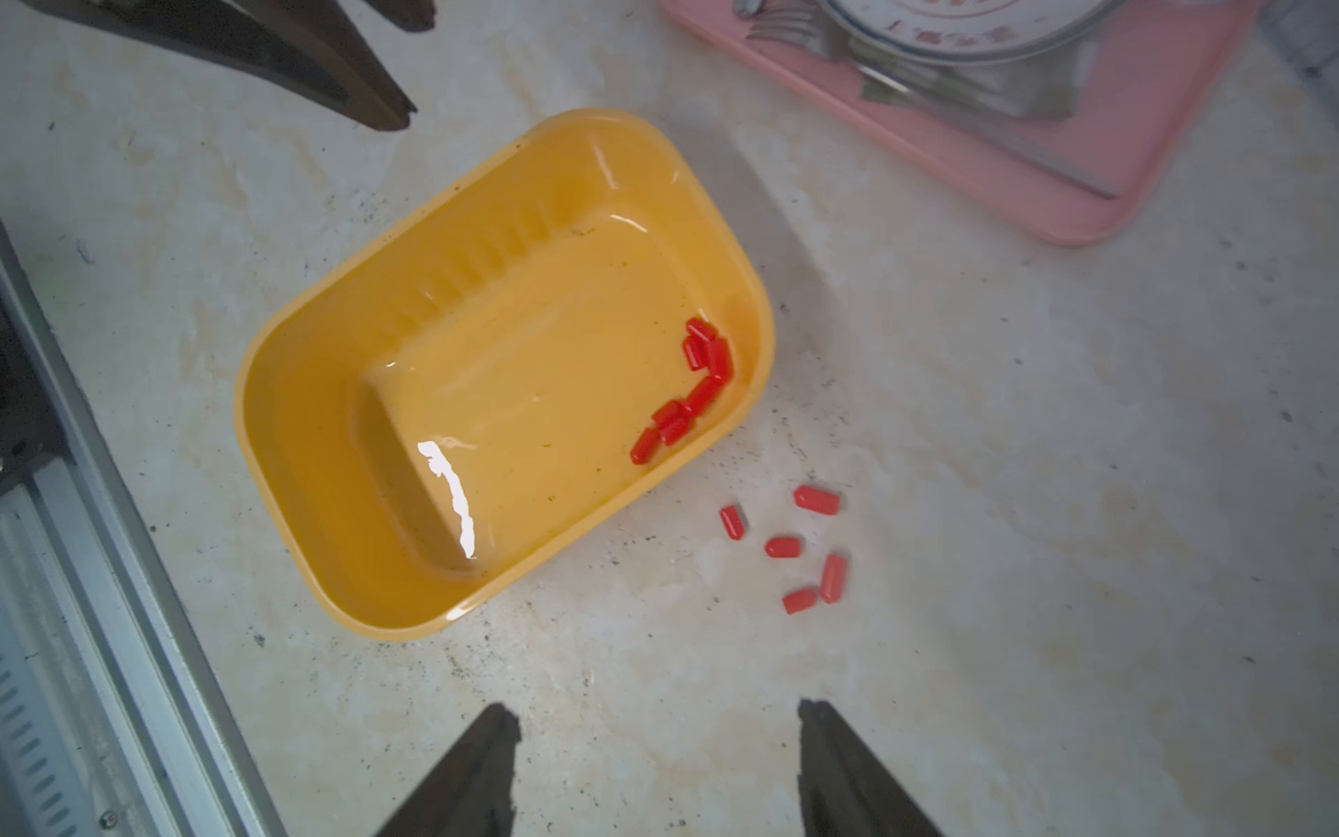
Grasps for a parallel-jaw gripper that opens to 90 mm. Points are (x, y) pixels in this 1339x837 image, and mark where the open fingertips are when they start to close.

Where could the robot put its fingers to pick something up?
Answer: [[598, 488], [623, 533]]

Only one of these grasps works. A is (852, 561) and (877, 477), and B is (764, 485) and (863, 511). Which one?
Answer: B

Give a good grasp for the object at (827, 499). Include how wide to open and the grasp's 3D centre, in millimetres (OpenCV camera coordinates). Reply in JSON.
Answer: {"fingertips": [[801, 541], [829, 458]], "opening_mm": 46, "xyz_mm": [87, 32, 265]}

